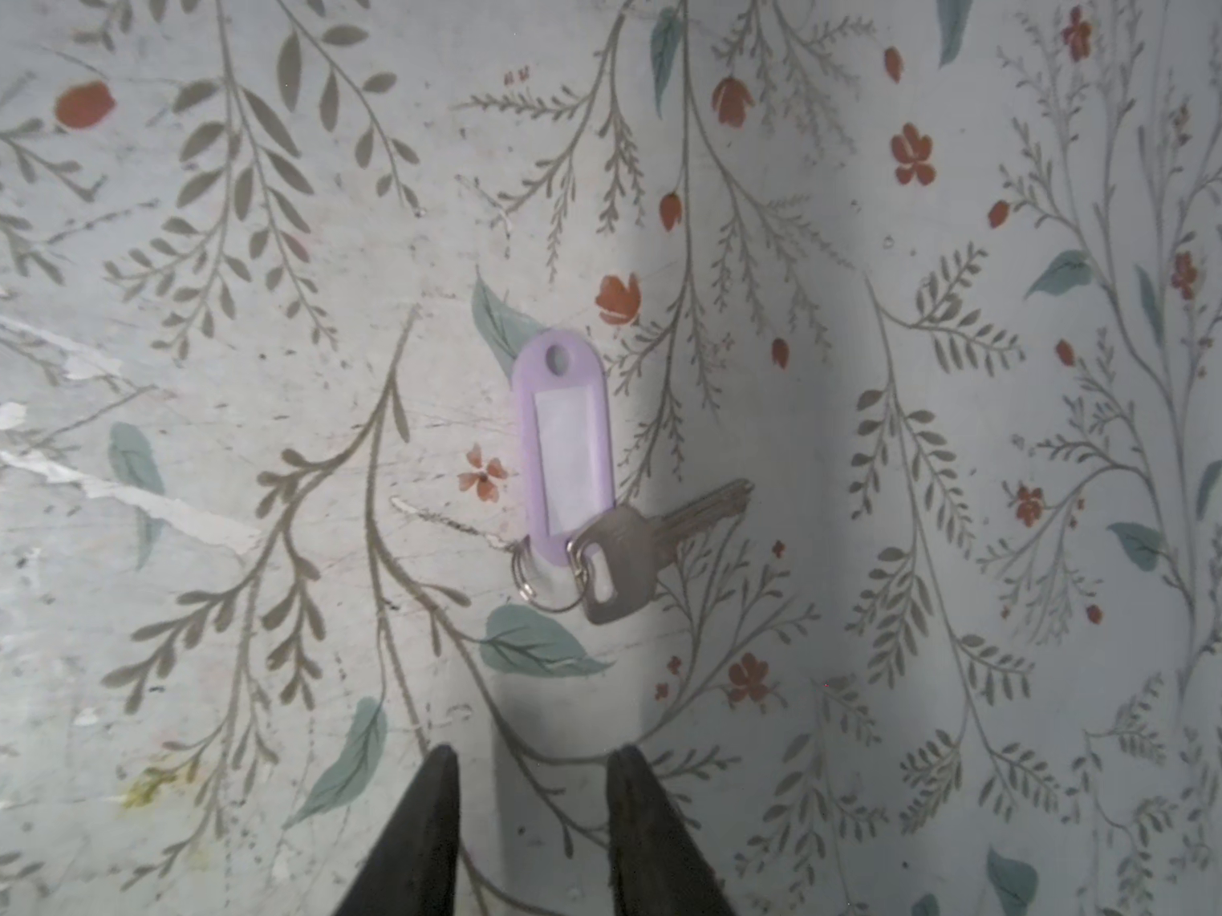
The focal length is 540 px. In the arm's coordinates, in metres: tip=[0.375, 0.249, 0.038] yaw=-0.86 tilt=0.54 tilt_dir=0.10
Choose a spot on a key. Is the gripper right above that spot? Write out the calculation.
Key: pixel (638, 543)
Spot straight below the gripper: (491, 706)
Gap right in the picture ≈ 0.036 m
Gap up in the picture ≈ 0.032 m
Picture right, in the arm's axes = (cos(yaw), sin(yaw)) = (cos(-0.86), sin(-0.86)) = (0.652, -0.758)
Picture up, in the arm's axes = (-sin(yaw), cos(yaw)) = (0.758, 0.652)
Move = gap right × picture right + gap up × picture up = 0.036 × (0.652, -0.758) + 0.032 × (0.758, 0.652) = (0.048, -0.006) m
New position = tip + move = (0.375, 0.249) + (0.048, -0.006) = (0.423, 0.243) m
Length of the move = √(0.048² + (-0.006)²) = 0.048 m
Lined up (within 0.02 m)? 0.048 ≥ 0.02, so no
